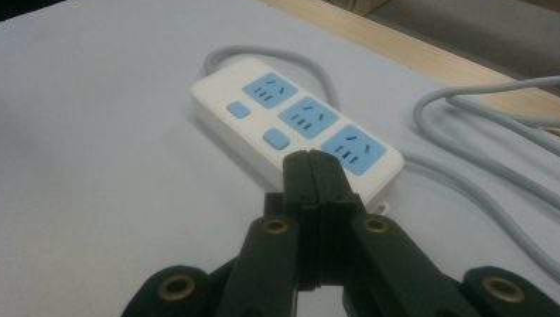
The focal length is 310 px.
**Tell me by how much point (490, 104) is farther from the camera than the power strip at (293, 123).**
6.6 cm.

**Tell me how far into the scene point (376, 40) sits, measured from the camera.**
38.0 cm.

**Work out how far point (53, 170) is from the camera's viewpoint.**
23.1 cm.

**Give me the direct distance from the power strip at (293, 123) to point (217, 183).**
7.1 cm.

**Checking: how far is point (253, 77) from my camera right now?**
25.9 cm.

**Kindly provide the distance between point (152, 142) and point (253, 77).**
10.0 cm.

